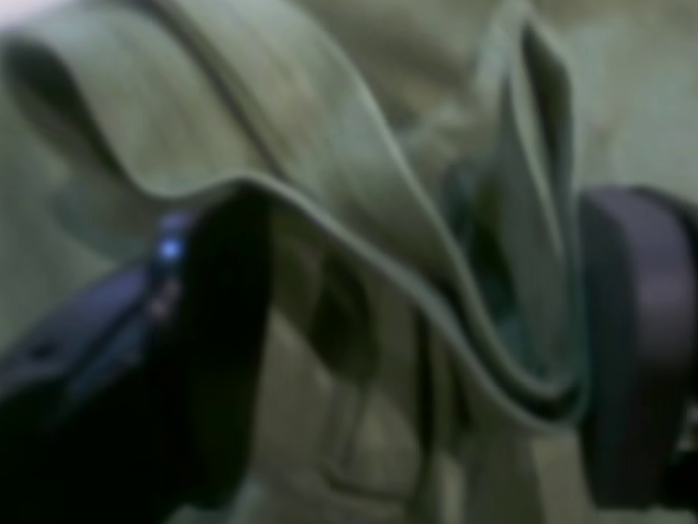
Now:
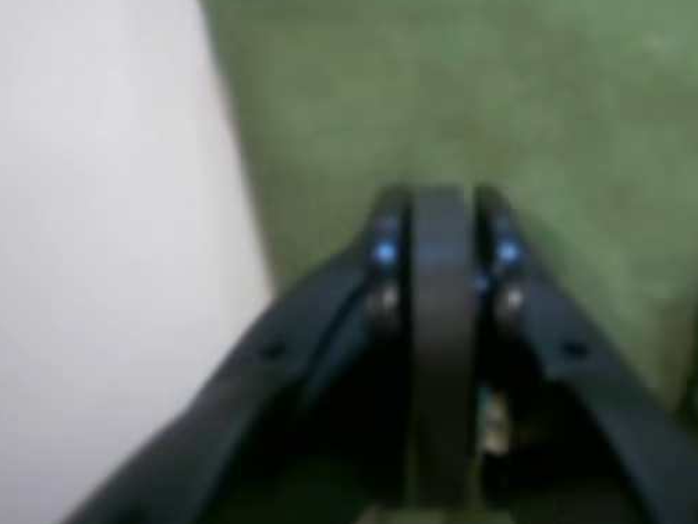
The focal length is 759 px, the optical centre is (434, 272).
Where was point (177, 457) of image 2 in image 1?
on the gripper
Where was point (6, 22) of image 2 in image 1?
out of view
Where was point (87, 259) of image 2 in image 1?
out of view
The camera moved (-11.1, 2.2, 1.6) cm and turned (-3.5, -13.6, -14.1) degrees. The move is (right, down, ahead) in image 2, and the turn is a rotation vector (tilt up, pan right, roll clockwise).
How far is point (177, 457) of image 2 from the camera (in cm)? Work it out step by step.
Match in image 1: it moves with the camera, so can't triangulate
Depth by eye ≈ 6.9 cm
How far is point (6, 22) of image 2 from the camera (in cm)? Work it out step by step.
Match in image 1: out of view, so can't triangulate
Depth by eye ≈ 15.0 cm
